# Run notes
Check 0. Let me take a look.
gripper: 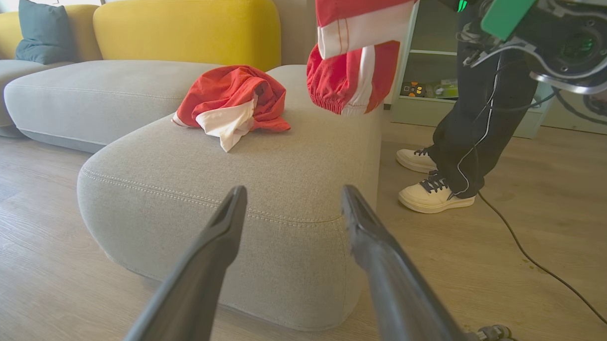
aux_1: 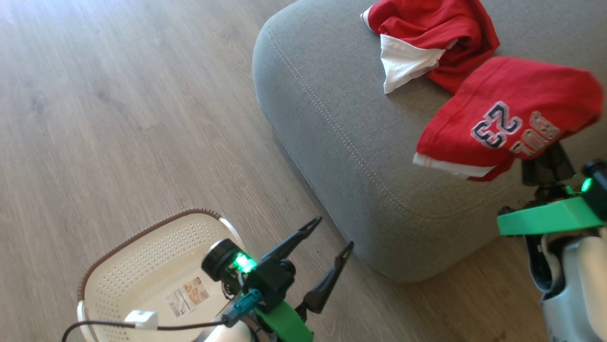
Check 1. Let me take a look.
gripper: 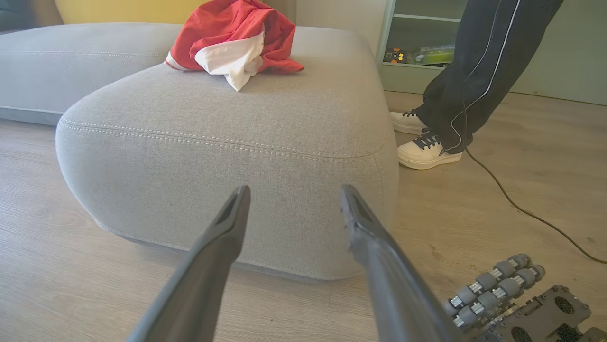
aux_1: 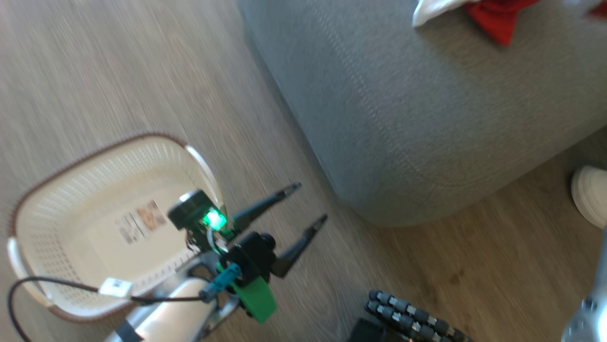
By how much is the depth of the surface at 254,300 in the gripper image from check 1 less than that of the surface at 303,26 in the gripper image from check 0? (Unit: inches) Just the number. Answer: 32.6
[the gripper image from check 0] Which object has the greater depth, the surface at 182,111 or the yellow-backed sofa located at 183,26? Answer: yellow-backed sofa located at 183,26
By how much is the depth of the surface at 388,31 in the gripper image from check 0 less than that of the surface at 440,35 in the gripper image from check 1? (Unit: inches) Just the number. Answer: 47.2
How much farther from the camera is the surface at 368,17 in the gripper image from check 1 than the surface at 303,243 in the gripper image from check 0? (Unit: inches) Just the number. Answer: 40.7
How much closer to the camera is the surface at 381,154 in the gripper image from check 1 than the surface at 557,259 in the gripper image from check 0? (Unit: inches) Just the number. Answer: 15.2
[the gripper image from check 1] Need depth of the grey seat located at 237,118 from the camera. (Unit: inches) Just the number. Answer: 12.3
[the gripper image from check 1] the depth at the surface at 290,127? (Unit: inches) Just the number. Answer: 11.9
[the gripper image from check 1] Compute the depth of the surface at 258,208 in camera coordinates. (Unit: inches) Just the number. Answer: 12.4
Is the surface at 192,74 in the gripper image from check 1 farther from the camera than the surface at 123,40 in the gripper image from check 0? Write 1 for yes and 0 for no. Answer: 0
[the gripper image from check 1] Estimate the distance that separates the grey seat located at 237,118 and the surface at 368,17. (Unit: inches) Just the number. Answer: 55.9
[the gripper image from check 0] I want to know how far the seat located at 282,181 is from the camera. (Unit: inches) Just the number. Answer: 14.8
